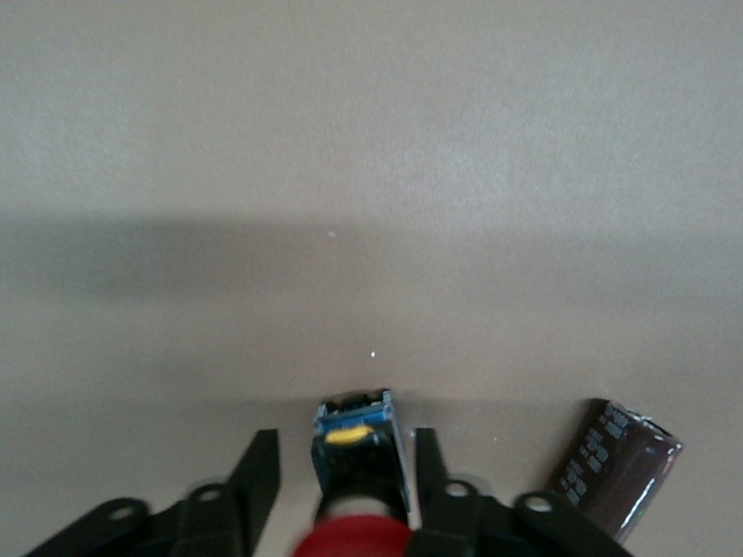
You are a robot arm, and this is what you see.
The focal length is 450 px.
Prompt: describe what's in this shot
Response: Black gripper jaws sit around a small blue and black part with a yellow piece and a red part below it, with a dark brown cylinder with pale markings to the right, all over a plain greyish-beige surface.

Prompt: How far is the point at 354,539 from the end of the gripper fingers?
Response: around 2 inches

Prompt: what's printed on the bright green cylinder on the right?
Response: It's dark brown, not green; pale markings

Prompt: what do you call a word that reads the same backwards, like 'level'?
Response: It's called a palindrome.

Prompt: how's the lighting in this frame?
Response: It's fairly dim, with soft shadow bands across the surface.

